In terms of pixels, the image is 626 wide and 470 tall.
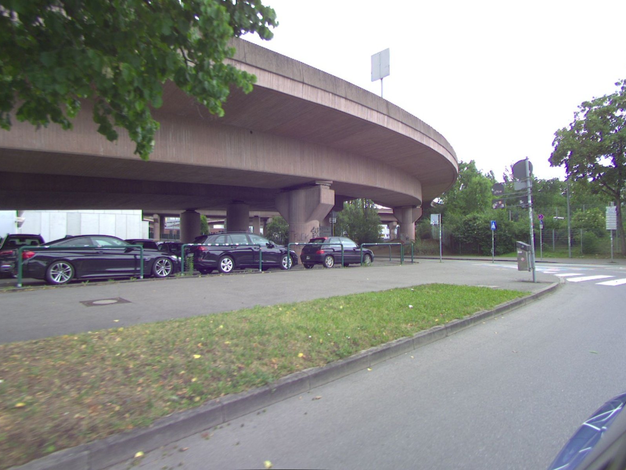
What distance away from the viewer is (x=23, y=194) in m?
22.3

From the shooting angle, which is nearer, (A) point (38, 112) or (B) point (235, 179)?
(A) point (38, 112)

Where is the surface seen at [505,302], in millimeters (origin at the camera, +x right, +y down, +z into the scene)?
(3810, 1280, 8075)

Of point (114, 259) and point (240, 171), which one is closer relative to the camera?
point (114, 259)

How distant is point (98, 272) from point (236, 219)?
73.7ft

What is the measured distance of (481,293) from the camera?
28.3 ft

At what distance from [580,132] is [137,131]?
3494 cm

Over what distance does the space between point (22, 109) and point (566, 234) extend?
4434 centimetres

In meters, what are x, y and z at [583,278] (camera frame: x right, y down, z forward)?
(8.98, 1.38, 13.72)

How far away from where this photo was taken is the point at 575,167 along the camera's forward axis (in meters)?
31.6

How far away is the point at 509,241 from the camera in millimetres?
41911

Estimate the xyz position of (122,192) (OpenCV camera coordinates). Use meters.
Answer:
(-12.65, -2.75, 24.88)

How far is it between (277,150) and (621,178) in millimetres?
27409

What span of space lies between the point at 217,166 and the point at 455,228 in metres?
38.0

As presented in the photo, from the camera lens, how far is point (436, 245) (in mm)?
50043

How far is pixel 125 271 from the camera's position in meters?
11.1

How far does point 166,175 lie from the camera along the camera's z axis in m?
18.6

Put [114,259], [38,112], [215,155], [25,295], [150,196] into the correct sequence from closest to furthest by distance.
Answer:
[38,112]
[25,295]
[114,259]
[215,155]
[150,196]

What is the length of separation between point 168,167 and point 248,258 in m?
6.32

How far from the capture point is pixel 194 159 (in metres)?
16.7

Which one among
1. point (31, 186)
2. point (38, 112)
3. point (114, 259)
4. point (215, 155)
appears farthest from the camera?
point (31, 186)

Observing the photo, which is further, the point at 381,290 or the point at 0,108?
the point at 381,290

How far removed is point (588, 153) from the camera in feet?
99.1
